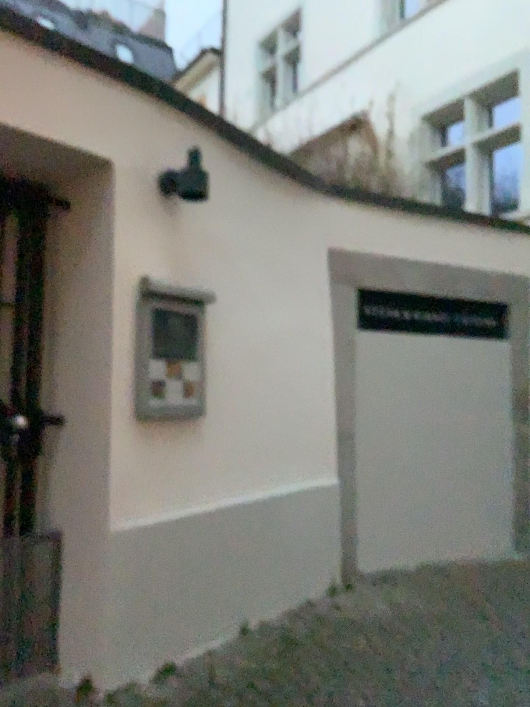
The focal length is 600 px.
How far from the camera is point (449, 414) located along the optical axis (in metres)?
4.27

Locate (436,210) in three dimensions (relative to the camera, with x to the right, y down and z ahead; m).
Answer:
(1.28, -1.01, 4.43)

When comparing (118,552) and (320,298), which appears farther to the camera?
(320,298)

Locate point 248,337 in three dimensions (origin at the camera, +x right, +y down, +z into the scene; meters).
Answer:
(-0.08, -0.05, 3.10)

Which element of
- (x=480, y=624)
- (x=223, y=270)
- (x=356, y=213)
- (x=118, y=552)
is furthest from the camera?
(x=356, y=213)

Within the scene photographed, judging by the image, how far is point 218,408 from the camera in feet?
9.37

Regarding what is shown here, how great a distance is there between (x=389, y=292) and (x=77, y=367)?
2.33 meters

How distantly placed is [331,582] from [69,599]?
5.34 feet

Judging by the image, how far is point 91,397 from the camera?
2459 mm

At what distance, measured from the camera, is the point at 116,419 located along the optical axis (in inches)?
93.7

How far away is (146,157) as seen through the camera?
8.43 feet

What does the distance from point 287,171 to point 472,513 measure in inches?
108

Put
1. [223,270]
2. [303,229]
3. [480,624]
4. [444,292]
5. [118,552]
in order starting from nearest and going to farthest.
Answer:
[118,552] → [223,270] → [480,624] → [303,229] → [444,292]

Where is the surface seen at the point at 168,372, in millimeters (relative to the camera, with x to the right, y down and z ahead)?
(-406, 115, 2541)

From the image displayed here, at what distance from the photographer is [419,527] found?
4.08 meters

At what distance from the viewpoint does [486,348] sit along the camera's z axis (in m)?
4.48

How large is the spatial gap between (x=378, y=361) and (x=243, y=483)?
1466 millimetres

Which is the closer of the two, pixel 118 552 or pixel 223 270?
pixel 118 552

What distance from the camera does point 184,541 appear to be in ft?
8.51

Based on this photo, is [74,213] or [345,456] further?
[345,456]

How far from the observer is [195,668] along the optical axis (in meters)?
2.53

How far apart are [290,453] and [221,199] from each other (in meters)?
1.42

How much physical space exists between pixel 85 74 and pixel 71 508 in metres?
1.77
